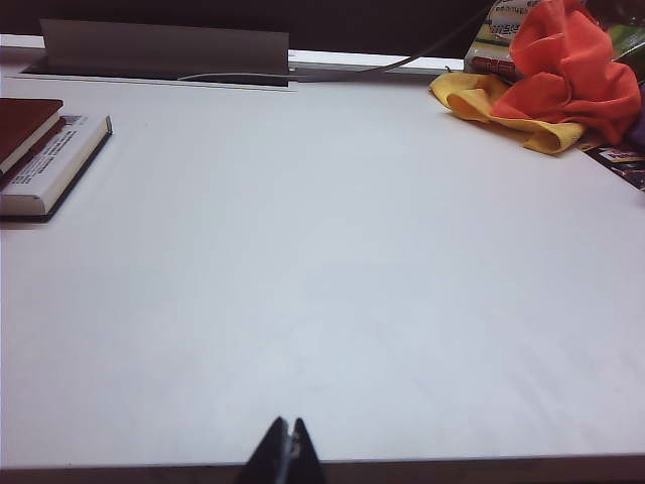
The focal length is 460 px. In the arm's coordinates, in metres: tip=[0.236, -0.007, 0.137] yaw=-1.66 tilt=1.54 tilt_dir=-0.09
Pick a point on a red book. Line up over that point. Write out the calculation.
Red book: pixel (22, 121)
Spot straight below the gripper: below the image
Offset right in the image ≈ -0.257 m
Offset up in the image ≈ 0.318 m
Image right, in the arm's axes = (cos(yaw), sin(yaw)) = (cos(-1.66), sin(-1.66)) = (-0.089, -0.996)
Image up, in the arm's axes = (-sin(yaw), cos(yaw)) = (0.996, -0.089)
Move = offset right · image right + offset up · image up = -0.257 · (-0.089, -0.996) + 0.318 · (0.996, -0.089) = (0.340, 0.228) m
New position = tip + move = (0.236, -0.007) + (0.340, 0.228) = (0.576, 0.221) m
Distance to move = √(0.340² + 0.228²) = 0.409 m
Lined up already (within 0.02 m)? 0.409 ≥ 0.02, so no
